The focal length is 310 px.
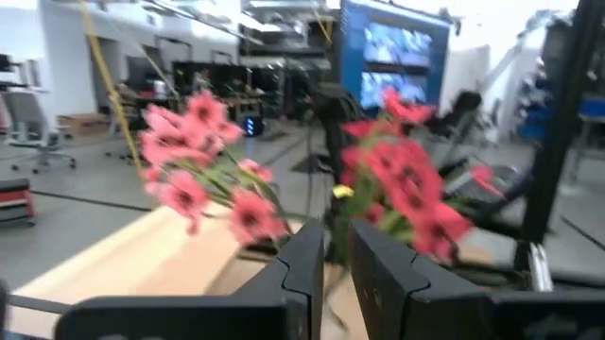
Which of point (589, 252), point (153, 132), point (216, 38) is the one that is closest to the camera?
point (153, 132)

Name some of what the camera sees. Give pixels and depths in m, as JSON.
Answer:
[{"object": "red flowers", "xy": [217, 179], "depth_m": 0.256}]

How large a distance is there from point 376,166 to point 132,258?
0.336 metres

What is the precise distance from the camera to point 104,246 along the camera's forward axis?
16.32 inches

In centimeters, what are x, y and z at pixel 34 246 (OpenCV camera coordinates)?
(-190.1, 52.0, 212.9)

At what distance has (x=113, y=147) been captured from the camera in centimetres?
491.1

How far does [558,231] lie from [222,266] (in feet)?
11.451

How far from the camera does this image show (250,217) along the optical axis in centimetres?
20.5

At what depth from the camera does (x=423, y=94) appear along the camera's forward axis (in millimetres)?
1327

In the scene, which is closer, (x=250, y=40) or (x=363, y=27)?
(x=363, y=27)

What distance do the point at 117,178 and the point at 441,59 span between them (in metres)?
3.679

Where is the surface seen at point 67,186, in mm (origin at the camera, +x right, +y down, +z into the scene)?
(-2580, 146, 3293)

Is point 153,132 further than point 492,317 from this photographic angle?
Yes

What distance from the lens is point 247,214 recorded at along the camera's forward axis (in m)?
0.203

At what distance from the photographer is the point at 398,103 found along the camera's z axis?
24.1 cm

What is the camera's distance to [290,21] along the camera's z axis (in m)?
5.461

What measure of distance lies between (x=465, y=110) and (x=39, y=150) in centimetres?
488.1

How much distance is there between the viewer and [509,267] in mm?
609
